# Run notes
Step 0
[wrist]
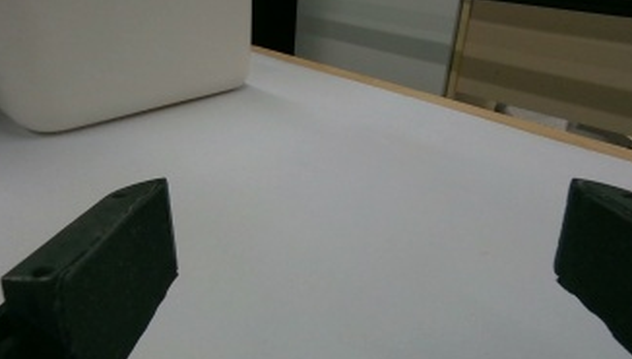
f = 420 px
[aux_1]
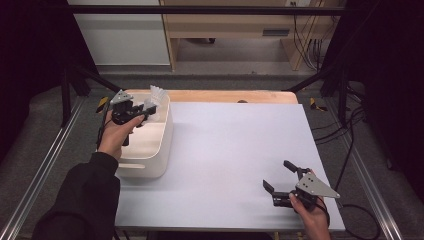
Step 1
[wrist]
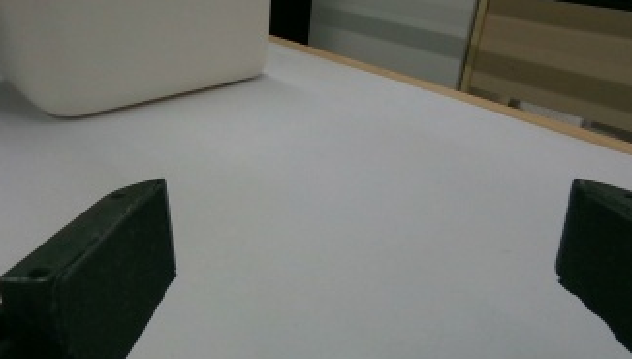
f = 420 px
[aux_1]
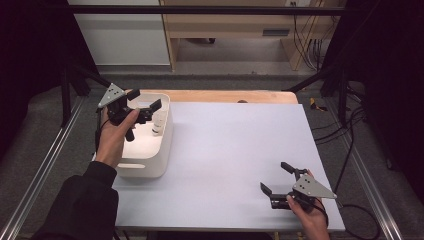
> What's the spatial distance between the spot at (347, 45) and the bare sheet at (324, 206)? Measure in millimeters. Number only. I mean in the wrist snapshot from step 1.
1649
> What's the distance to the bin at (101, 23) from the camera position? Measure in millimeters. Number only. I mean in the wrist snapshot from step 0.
342
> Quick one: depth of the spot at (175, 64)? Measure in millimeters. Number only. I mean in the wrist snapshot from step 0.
406
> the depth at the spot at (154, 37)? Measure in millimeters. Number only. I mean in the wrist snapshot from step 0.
379
